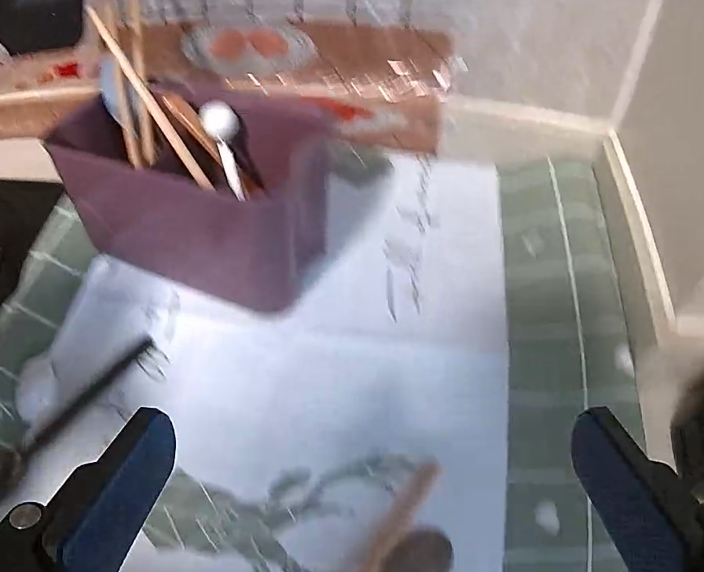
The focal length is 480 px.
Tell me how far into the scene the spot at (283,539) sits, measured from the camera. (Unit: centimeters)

Somewhere near 22.8 centimeters.

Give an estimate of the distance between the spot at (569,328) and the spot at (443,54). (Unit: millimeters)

The distance is about 223 millimeters.

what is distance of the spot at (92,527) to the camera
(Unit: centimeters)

6.7 centimeters.

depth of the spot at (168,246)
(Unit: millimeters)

Approximately 291 millimeters.

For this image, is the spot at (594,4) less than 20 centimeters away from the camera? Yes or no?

no

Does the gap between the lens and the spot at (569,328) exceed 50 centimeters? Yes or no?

no

